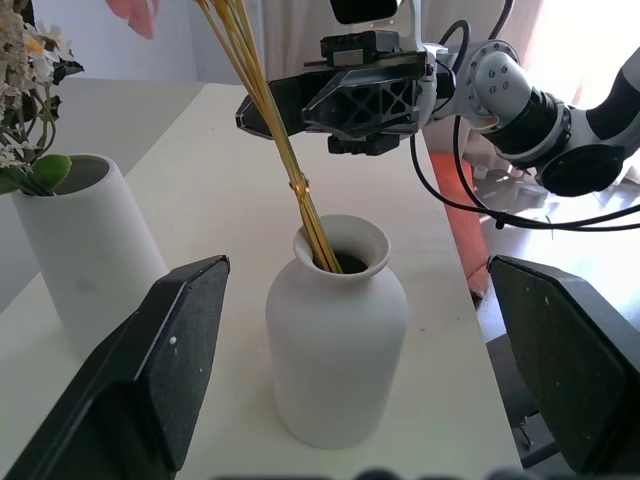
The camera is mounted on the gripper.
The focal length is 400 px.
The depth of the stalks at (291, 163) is 16 cm.
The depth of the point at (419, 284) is 35 cm.
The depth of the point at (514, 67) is 30 cm.
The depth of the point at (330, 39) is 22 cm.
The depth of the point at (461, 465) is 23 cm.
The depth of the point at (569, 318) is 7 cm.
